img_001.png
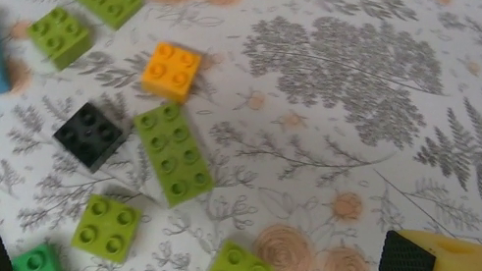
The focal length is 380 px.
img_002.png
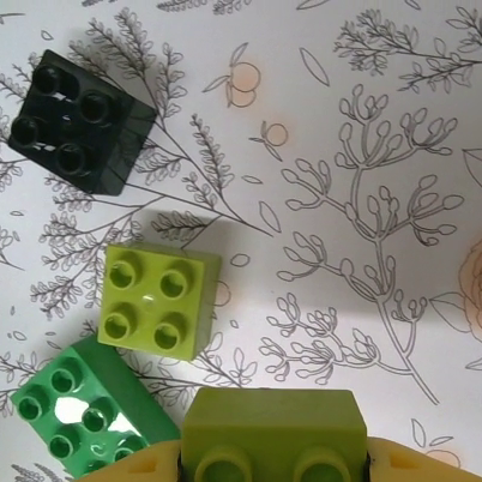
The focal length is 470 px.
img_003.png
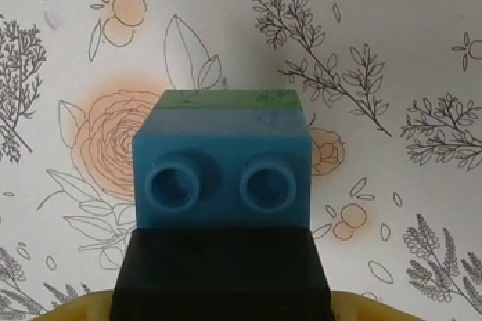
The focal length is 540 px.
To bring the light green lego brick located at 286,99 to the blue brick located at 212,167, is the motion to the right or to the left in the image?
left
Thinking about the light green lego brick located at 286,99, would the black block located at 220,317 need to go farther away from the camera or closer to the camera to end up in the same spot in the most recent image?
farther
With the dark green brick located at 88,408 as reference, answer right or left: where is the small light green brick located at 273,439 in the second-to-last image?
right
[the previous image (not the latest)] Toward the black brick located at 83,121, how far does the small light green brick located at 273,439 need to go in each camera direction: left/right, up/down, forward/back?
5.5 cm left / 7.4 cm up / 5.7 cm forward
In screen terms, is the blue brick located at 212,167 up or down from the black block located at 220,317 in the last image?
up
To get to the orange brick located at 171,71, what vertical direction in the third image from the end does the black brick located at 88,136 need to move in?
up
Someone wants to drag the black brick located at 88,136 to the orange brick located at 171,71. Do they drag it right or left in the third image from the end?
right
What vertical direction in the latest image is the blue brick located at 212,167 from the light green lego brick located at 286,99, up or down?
down
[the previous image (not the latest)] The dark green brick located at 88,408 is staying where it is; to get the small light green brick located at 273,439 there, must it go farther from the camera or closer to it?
farther
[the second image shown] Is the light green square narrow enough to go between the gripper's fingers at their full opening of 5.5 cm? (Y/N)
Y
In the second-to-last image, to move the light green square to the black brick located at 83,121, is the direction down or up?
up
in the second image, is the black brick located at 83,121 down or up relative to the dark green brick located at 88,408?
up
